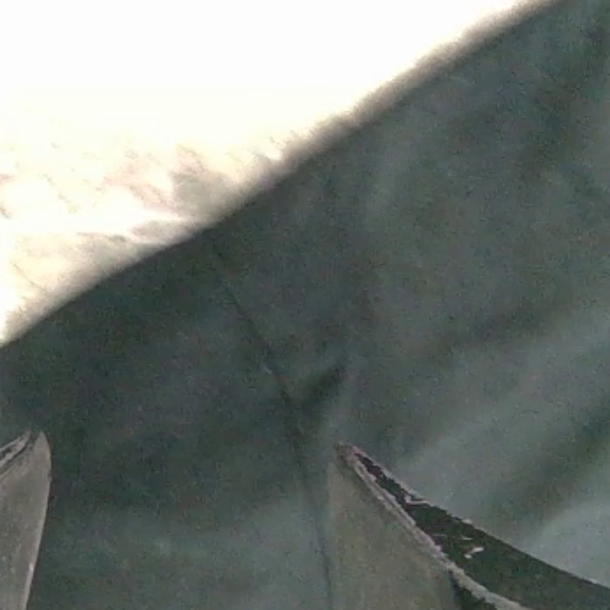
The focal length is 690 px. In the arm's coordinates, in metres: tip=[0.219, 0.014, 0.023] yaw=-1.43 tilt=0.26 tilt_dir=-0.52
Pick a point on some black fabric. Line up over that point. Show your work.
Black fabric: pixel (510, 290)
Spot straight below the gripper: (178, 410)
Gap right in the picture ≈ 0.073 m
Gap up in the picture ≈ 0.029 m
Picture right, in the arm's axes = (cos(yaw), sin(yaw)) = (cos(-1.43), sin(-1.43)) = (0.140, -0.990)
Picture up, in the arm's axes = (-sin(yaw), cos(yaw)) = (0.990, 0.140)
Move = gap right * picture right + gap up * picture up = 0.073 * (0.140, -0.990) + 0.029 * (0.990, 0.140) = (0.039, -0.068) m
New position = tip + move = (0.219, 0.014) + (0.039, -0.068) = (0.258, -0.054) m
Distance to move = sqrt(0.039^2 + (-0.068)^2) = 0.078 m
Already lined up (within 0.02 m)? 0.078 >= 0.02, so no
